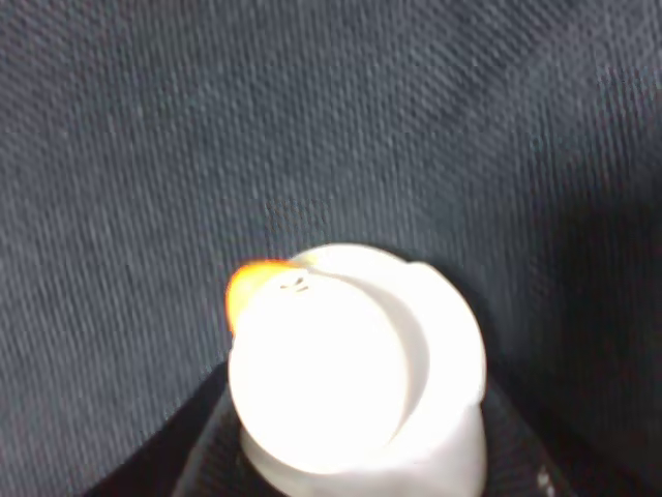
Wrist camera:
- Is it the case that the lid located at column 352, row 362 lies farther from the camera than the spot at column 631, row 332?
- no
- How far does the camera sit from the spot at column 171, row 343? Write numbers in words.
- one hundred nineteen millimetres
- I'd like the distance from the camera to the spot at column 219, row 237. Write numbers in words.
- one hundred sixteen millimetres
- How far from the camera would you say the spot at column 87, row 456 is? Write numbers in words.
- one hundred twenty-one millimetres
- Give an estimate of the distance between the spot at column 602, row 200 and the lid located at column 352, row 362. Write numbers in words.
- sixty millimetres
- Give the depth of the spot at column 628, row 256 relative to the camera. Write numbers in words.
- one hundred seventeen millimetres
